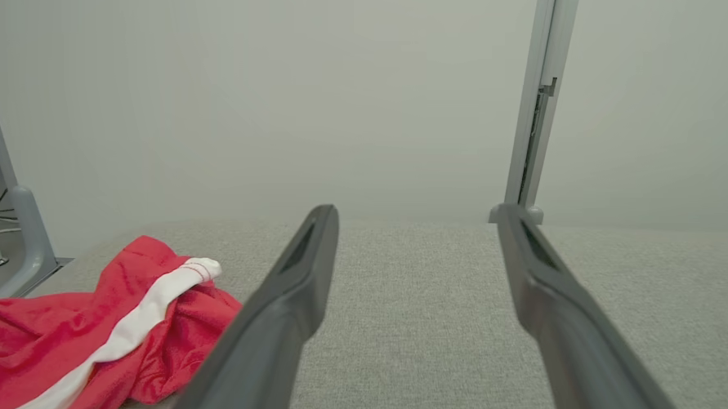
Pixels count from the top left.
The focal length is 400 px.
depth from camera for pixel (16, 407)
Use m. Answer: ~0.237 m
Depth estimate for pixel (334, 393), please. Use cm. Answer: ~24.8 cm
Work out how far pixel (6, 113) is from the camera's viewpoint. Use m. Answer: ~0.784 m
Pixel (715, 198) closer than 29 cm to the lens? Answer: no
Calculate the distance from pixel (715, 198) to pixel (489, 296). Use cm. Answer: ~76.1 cm
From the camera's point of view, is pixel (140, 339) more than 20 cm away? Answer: yes
